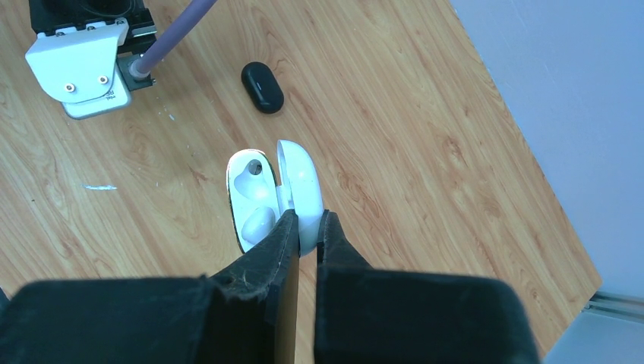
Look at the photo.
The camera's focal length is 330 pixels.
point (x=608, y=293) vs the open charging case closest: The open charging case.
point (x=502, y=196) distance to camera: 53.1 cm.
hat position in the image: No hat visible.
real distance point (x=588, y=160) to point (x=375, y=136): 34.3 cm.
